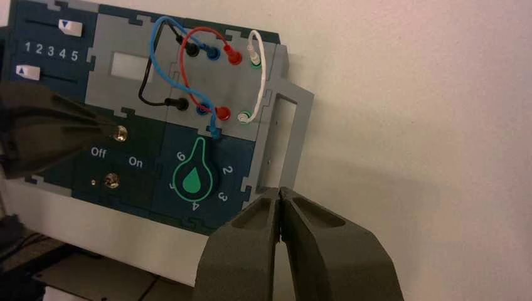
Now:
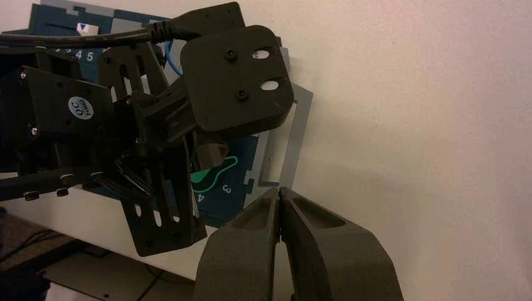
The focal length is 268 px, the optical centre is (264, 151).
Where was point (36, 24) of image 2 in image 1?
[16, 20]
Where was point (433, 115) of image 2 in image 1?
[440, 114]
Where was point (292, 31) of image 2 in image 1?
[290, 25]
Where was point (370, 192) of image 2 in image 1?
[373, 195]
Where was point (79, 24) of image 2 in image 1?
[61, 21]
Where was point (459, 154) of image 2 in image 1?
[466, 154]
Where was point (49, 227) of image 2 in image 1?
[41, 232]
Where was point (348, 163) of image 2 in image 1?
[350, 165]
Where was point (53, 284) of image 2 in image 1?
[49, 288]
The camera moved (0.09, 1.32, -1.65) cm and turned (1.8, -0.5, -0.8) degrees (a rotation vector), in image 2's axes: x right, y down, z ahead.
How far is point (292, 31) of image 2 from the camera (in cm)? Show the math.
Same point in image 1: (290, 25)
Lens distortion: small
Without the rotation = (290, 25) rotated by (-1.8, 0.5, 0.8) degrees = (294, 35)
Shift in y = 35 − 31 = 4 px, too small to triangulate
Estimated depth ≈ 36.0 cm
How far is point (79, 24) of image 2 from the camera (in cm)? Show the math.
Same point in image 1: (61, 21)
Lens distortion: small
Without the rotation = (61, 21) rotated by (-1.8, 0.5, 0.8) degrees = (69, 29)
Shift in x = 69 − 79 = -10 px
Pixels from centre = 69 − 264 = -195 px
Depth = (focal length × move right − pixels from centre × move ahead) / shift = (268 × 0.09 − (-195) × (-1.65)) / (-10) = (24.12 − 321.75) / (-10) = -297.63 / (-10) = 29.8 cm
